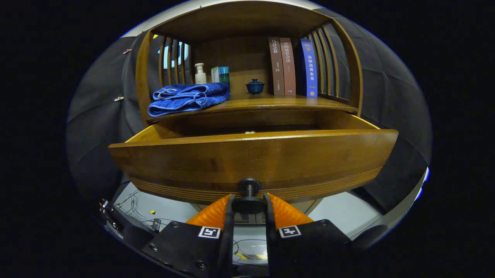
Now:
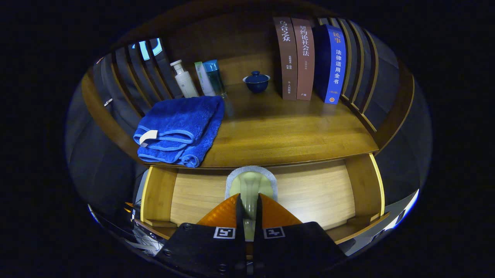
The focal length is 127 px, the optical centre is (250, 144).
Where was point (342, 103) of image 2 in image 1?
[321, 97]
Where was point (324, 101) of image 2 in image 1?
[306, 96]
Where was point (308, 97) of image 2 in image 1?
[294, 93]
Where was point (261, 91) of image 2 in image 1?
[258, 93]
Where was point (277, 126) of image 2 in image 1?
[269, 100]
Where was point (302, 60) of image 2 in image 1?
[286, 65]
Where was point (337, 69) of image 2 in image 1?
[310, 69]
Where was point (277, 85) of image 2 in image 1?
[270, 89]
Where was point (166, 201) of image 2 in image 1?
hidden
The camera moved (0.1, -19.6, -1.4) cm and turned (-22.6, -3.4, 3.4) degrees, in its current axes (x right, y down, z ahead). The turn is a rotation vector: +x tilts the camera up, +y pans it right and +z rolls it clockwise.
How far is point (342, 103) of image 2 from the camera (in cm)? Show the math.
Match in image 1: (321, 97)
Lens distortion: too large to triangulate
Depth ≈ 26.1 cm
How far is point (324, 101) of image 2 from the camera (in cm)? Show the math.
Match in image 1: (306, 96)
Lens distortion: too large to triangulate
Depth ≈ 26.6 cm
